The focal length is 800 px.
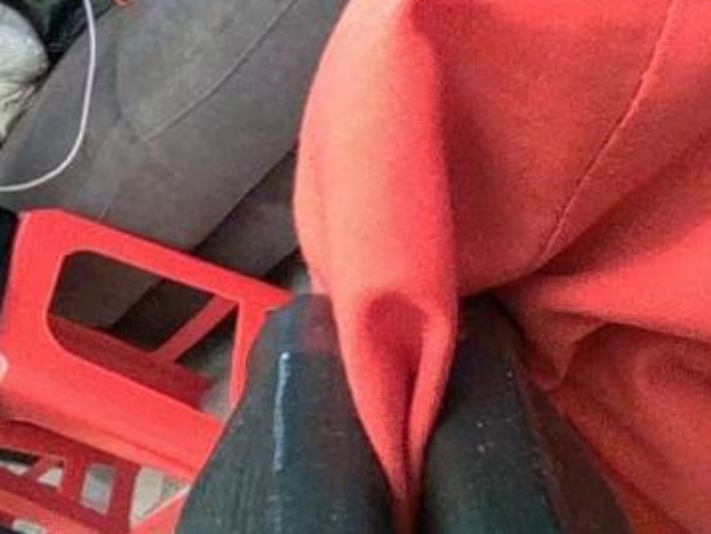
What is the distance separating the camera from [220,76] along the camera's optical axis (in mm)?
857

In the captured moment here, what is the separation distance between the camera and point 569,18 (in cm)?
7.4

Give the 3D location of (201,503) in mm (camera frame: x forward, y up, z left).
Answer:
(63, -19, 12)

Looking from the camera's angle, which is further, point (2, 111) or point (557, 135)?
point (2, 111)

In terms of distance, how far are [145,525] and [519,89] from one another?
99.5 centimetres

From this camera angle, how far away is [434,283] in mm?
66

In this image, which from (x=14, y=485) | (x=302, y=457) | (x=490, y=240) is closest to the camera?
(x=302, y=457)

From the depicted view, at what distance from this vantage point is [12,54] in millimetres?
1207

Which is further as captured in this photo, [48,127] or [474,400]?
[48,127]

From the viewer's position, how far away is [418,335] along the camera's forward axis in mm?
67

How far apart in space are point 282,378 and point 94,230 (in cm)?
95.8

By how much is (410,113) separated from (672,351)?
40 mm

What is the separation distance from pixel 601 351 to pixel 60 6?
1284 mm

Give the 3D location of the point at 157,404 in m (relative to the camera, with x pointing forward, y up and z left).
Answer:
(0.878, -0.152, 0.220)

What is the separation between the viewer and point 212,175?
0.947 meters

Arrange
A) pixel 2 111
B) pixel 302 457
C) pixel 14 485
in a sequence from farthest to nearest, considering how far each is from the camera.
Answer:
pixel 2 111 → pixel 14 485 → pixel 302 457

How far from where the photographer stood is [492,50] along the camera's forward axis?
7.5 centimetres

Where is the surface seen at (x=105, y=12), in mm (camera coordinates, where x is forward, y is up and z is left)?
(1181, 385, 378)

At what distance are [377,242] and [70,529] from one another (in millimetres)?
1024

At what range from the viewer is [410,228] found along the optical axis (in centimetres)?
6.7

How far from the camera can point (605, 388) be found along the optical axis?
9.0 cm

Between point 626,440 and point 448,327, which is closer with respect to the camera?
point 448,327
